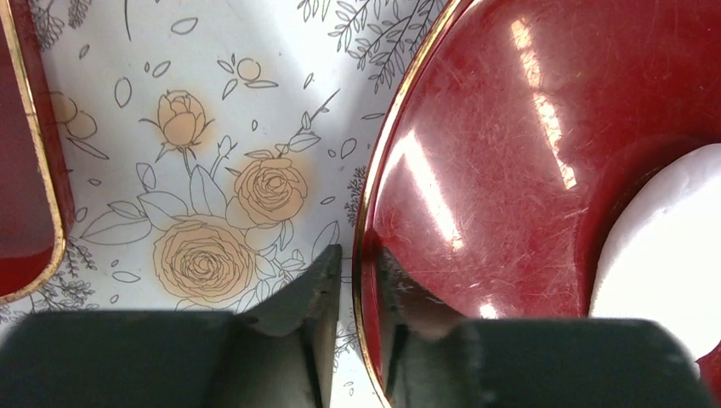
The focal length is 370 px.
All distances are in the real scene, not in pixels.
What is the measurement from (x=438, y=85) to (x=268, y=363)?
0.115 metres

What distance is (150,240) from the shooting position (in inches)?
5.54

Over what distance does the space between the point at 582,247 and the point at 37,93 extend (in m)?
0.213

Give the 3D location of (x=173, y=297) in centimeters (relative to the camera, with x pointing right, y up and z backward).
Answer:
(-7.8, -3.7, -15.0)

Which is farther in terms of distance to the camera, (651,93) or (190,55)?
(651,93)

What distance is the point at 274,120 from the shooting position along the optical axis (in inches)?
5.22

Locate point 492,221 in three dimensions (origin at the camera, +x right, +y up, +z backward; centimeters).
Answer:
(5.5, -0.6, -15.5)

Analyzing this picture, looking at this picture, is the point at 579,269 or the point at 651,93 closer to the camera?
the point at 651,93

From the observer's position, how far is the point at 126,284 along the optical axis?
0.477 ft

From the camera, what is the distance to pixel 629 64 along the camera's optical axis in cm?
14.1

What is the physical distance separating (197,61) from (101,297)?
10.1 centimetres

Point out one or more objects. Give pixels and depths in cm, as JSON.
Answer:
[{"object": "dough", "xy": [664, 256], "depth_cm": 15.6}]

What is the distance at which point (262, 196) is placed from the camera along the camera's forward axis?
142 mm

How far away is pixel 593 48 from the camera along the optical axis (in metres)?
0.137

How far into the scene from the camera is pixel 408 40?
0.427 feet

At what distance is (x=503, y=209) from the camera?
154 mm

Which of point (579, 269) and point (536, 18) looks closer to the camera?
point (536, 18)

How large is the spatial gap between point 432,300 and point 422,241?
2.54 inches
